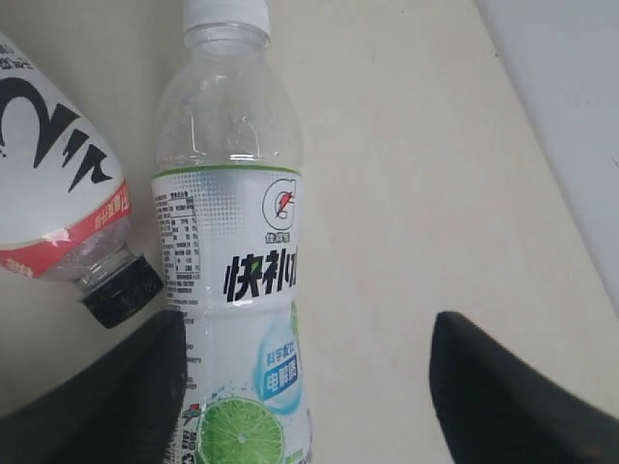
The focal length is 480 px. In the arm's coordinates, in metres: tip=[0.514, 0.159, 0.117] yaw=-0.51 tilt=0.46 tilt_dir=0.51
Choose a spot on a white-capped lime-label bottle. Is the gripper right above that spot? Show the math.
White-capped lime-label bottle: at (237, 280)
Where the gripper would land: (260, 299)
Gap right in the picture ≈ -0.010 m
Gap up in the picture ≈ 0.007 m
Picture right, in the arm's axes = (cos(yaw), sin(yaw)) = (cos(-0.51), sin(-0.51)) = (0.873, -0.488)
Picture up, in the arm's axes = (-sin(yaw), cos(yaw)) = (0.488, 0.873)
Move = gap right × picture right + gap up × picture up = -0.010 × (0.873, -0.488) + 0.007 × (0.488, 0.873) = (-0.005, 0.011) m
Goal = tip + move = (0.514, 0.159) + (-0.005, 0.011) = (0.509, 0.170) m
Distance to move = √((-0.005)² + 0.011²) = 0.012 m
Lined up (within 0.02 m)? 0.012 < 0.02, so yes
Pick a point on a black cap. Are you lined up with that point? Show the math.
Black cap: at (123, 291)
Where the gripper would land: (260, 299)
Gap right in the picture ≈ -0.055 m
Gap up in the picture ≈ 0.001 m
Picture right, in the arm's axes = (cos(yaw), sin(yaw)) = (cos(-0.51), sin(-0.51)) = (0.873, -0.488)
Picture up, in the arm's axes = (-sin(yaw), cos(yaw)) = (0.488, 0.873)
Move = gap right × picture right + gap up × picture up = -0.055 × (0.873, -0.488) + 0.001 × (0.488, 0.873) = (-0.048, 0.028) m
Goal = tip + move = (0.514, 0.159) + (-0.048, 0.028) = (0.466, 0.187) m
Distance to move = √((-0.048)² + 0.028²) = 0.056 m
Lined up (within 0.02 m)? 0.056 ≥ 0.02, so no
